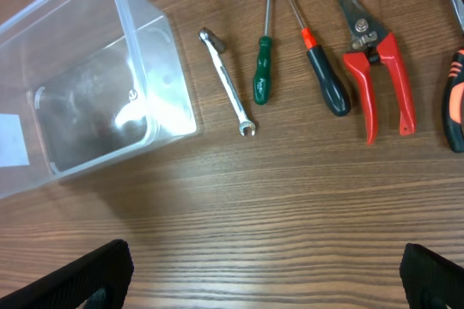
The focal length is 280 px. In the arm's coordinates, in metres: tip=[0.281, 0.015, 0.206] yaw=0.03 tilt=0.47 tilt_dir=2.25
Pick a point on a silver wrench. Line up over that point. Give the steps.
Silver wrench: at (227, 81)
Going straight down, the gripper lands at: (325, 173)
Error right in the picture ~ -0.111 m
Error up in the picture ~ 0.102 m
Picture right, in the arm's axes = (cos(yaw), sin(yaw)) = (cos(0.03), sin(0.03)) = (1.000, 0.030)
Picture up, in the arm's axes = (-sin(yaw), cos(yaw)) = (-0.030, 1.000)
Move = error right * picture right + error up * picture up = -0.111 * (1.000, 0.030) + 0.102 * (-0.030, 1.000) = (-0.114, 0.099) m
Goal = tip + move = (0.281, 0.015) + (-0.114, 0.099) = (0.167, 0.114) m
Length of the move = sqrt((-0.114)**2 + 0.099**2) = 0.151 m
Lined up already (within 0.02 m)? 0.151 >= 0.02, so no
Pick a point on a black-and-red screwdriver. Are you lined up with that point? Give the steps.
Black-and-red screwdriver: at (326, 73)
Going straight down, the gripper lands at: (325, 173)
Error right in the picture ~ 0.002 m
Error up in the picture ~ 0.104 m
Picture right, in the arm's axes = (cos(yaw), sin(yaw)) = (cos(0.03), sin(0.03)) = (1.000, 0.030)
Picture up, in the arm's axes = (-sin(yaw), cos(yaw)) = (-0.030, 1.000)
Move = error right * picture right + error up * picture up = 0.002 * (1.000, 0.030) + 0.104 * (-0.030, 1.000) = (-0.001, 0.104) m
Goal = tip + move = (0.281, 0.015) + (-0.001, 0.104) = (0.280, 0.119) m
Length of the move = sqrt((-0.001)**2 + 0.104**2) = 0.104 m
Lined up (within 0.02 m)? 0.104 >= 0.02, so no
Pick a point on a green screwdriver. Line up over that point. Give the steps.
Green screwdriver: at (263, 75)
Going straight down, the gripper lands at: (325, 173)
Error right in the picture ~ -0.066 m
Error up in the picture ~ 0.106 m
Picture right, in the arm's axes = (cos(yaw), sin(yaw)) = (cos(0.03), sin(0.03)) = (1.000, 0.030)
Picture up, in the arm's axes = (-sin(yaw), cos(yaw)) = (-0.030, 1.000)
Move = error right * picture right + error up * picture up = -0.066 * (1.000, 0.030) + 0.106 * (-0.030, 1.000) = (-0.069, 0.104) m
Goal = tip + move = (0.281, 0.015) + (-0.069, 0.104) = (0.212, 0.119) m
Length of the move = sqrt((-0.069)**2 + 0.104**2) = 0.125 m
Lined up already (within 0.02 m)? 0.125 >= 0.02, so no
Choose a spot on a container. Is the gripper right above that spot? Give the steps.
Container: at (170, 64)
Going straight down, the gripper lands at: (325, 173)
Error right in the picture ~ -0.186 m
Error up in the picture ~ 0.128 m
Picture right, in the arm's axes = (cos(yaw), sin(yaw)) = (cos(0.03), sin(0.03)) = (1.000, 0.030)
Picture up, in the arm's axes = (-sin(yaw), cos(yaw)) = (-0.030, 1.000)
Move = error right * picture right + error up * picture up = -0.186 * (1.000, 0.030) + 0.128 * (-0.030, 1.000) = (-0.190, 0.122) m
Goal = tip + move = (0.281, 0.015) + (-0.190, 0.122) = (0.091, 0.137) m
Length of the move = sqrt((-0.190)**2 + 0.122**2) = 0.226 m
Lined up (within 0.02 m)? 0.226 >= 0.02, so no
